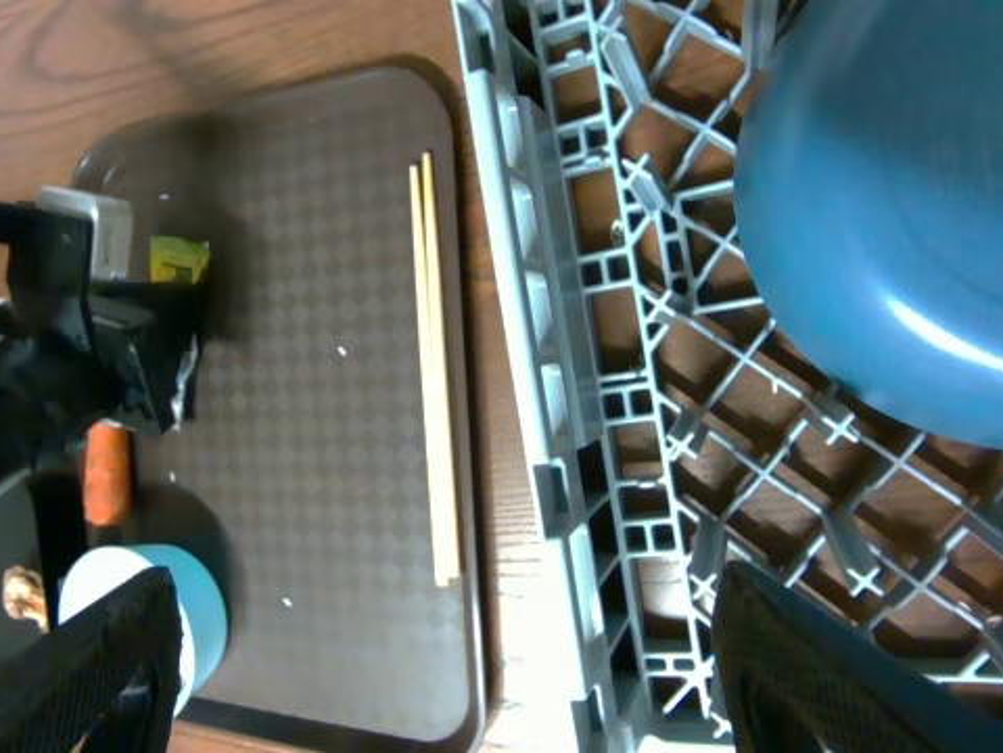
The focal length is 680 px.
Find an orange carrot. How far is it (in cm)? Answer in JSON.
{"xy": [105, 471], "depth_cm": 47.0}
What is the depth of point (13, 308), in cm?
34.5
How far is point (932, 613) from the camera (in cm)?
29.7
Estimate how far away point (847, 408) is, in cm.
28.5
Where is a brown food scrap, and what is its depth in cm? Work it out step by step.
Position in the image: (21, 597)
Endpoints: (25, 567), (25, 620)
Size in pixels = 620 - 567 = 53 px
True size ≈ 4.0 cm
Distance = focal length · true size / size in pixels = 680 · 4.0 / 53 = 51.3 cm
